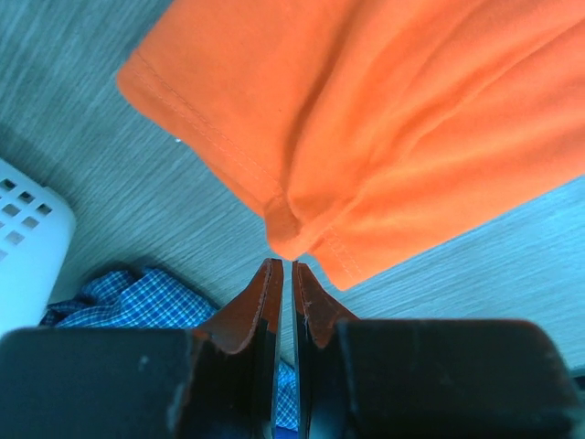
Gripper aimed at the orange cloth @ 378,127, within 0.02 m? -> nope
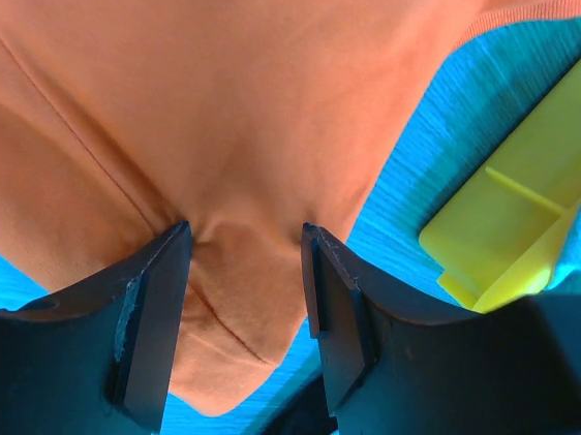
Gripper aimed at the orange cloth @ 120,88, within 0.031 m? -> nope
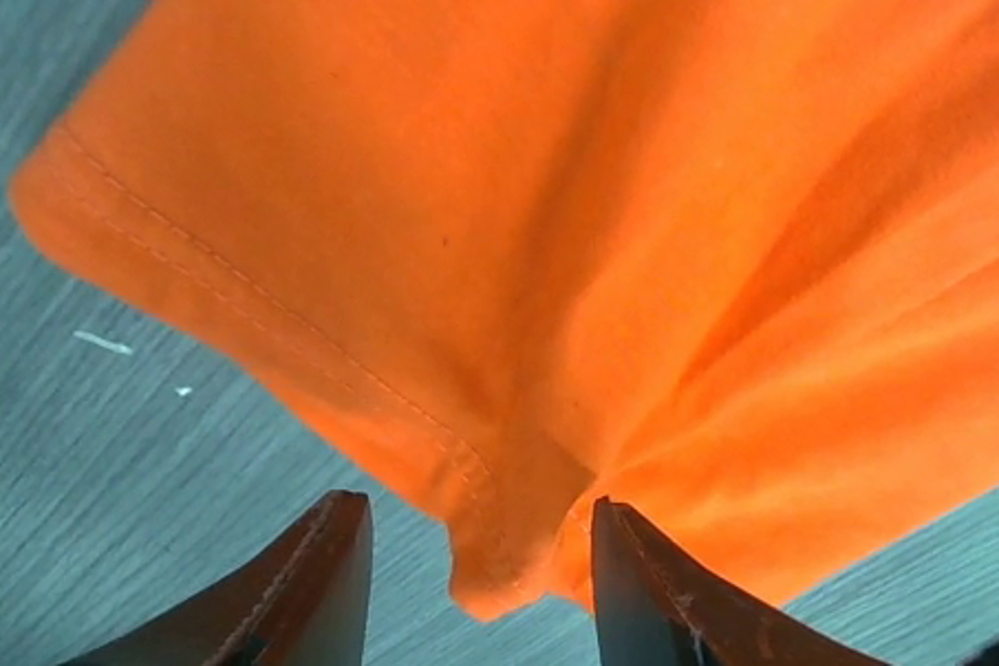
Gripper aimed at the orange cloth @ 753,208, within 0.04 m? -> nope
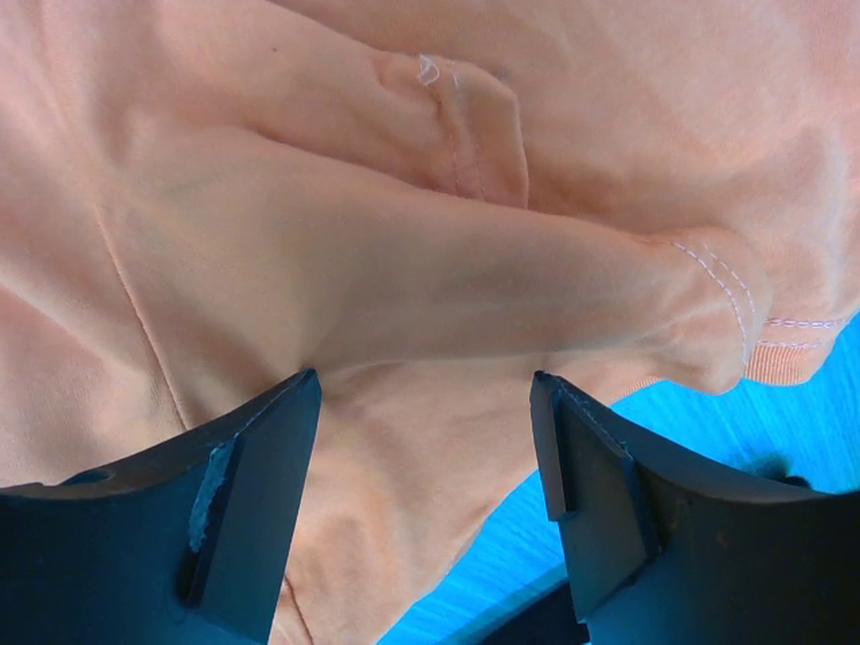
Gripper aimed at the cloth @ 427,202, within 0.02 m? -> nope
